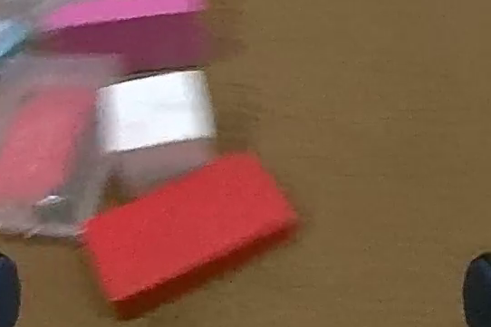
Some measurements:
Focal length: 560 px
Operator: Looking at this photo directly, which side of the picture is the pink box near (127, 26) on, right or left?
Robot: Left.
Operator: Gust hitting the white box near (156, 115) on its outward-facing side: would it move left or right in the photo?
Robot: Right.
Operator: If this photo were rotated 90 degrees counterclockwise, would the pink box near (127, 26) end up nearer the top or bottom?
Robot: Bottom.
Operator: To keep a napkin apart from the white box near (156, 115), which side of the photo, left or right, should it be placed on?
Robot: Right.
